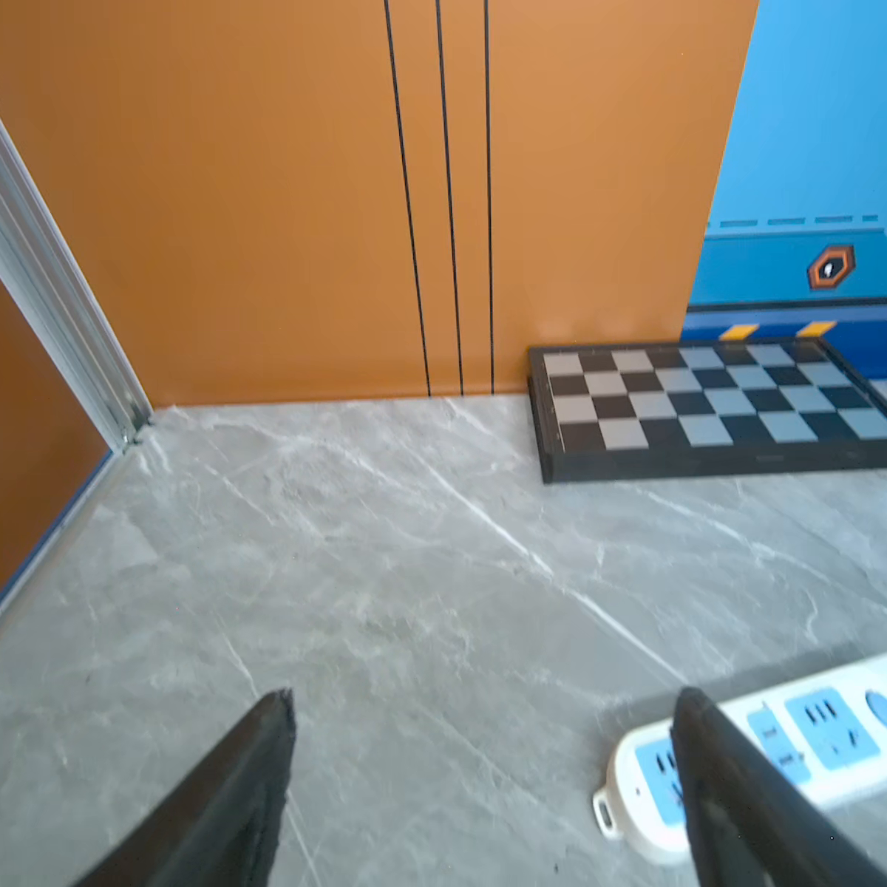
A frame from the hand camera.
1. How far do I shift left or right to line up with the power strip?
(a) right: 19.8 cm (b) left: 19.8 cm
a
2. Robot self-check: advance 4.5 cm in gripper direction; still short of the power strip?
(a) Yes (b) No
a
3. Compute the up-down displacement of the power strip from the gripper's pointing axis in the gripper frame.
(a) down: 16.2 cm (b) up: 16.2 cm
a
